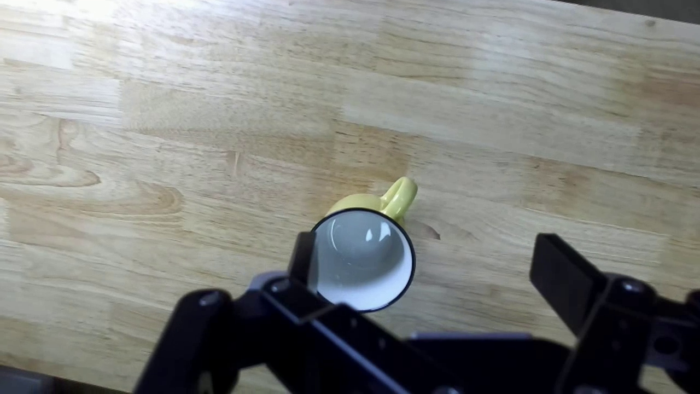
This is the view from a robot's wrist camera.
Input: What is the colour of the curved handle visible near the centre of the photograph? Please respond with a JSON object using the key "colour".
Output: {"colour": "yellow"}
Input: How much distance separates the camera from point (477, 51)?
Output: 14.8 inches.
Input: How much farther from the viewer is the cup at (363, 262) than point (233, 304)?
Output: 12.3 inches.
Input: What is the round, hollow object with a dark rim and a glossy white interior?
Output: It is a mug.
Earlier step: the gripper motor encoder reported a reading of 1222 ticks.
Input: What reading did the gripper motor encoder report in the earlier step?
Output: The gripper motor encoder reported a reading of 1222 ticks.
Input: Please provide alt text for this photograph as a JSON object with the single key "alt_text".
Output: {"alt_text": "A yellow mug with a white interior and a dark rim on a wooden surface, seen from above with black gripper parts in the foreground."}
